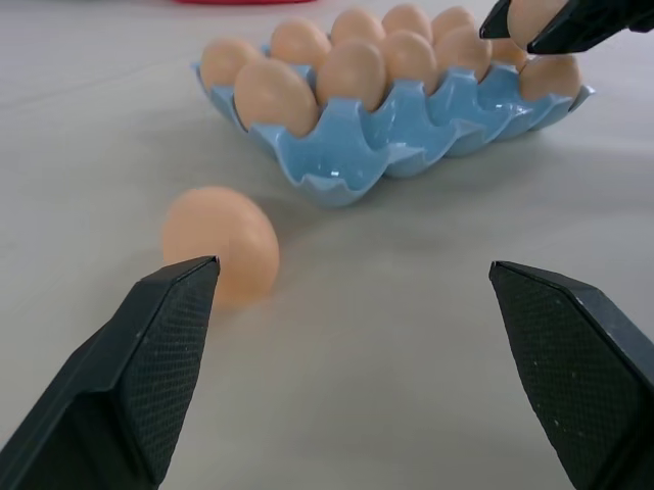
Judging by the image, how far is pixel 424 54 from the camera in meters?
0.224

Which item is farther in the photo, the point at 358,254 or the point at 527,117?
the point at 527,117

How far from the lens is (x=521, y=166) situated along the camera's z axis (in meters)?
0.241

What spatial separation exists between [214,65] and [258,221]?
0.125m

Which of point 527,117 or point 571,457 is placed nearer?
point 571,457

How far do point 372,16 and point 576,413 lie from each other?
24.8cm

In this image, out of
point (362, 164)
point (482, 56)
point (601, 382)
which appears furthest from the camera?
point (482, 56)

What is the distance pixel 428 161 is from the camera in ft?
0.642

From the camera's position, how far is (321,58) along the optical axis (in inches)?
8.80

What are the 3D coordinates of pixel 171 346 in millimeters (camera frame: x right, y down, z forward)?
(-28, 18, 71)

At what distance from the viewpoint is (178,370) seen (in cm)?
7.4

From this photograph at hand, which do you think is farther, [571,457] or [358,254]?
[358,254]

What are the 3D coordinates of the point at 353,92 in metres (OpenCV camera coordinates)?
(0.014, -0.080, 0.208)

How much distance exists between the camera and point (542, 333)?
79 mm

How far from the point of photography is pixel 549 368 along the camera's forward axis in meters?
0.077

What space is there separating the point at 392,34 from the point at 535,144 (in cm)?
11.7

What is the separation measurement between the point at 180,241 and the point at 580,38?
225 millimetres

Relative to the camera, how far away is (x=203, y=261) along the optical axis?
9.5cm

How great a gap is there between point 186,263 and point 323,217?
0.365ft

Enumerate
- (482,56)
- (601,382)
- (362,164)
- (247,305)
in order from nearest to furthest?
(601,382), (247,305), (362,164), (482,56)

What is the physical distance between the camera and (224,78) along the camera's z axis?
0.220 meters

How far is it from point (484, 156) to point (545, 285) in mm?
184

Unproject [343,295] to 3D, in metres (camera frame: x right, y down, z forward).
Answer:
(0.007, 0.019, 0.158)
